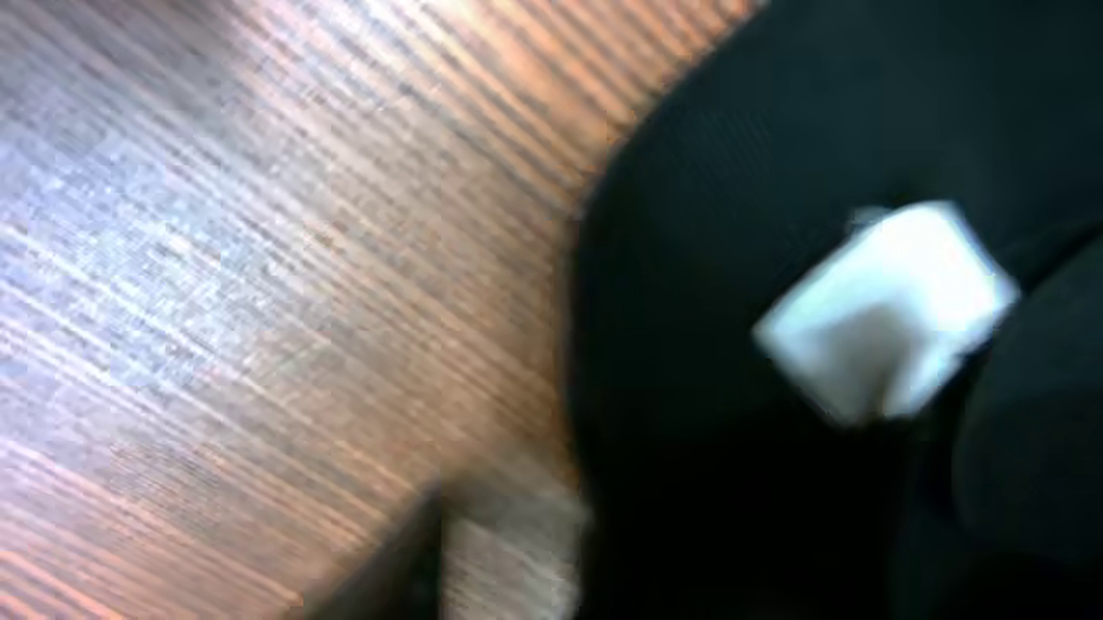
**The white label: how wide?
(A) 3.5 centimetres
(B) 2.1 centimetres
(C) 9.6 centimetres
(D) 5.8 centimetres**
A

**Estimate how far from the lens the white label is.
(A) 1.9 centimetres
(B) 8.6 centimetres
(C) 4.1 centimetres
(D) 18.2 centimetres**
B

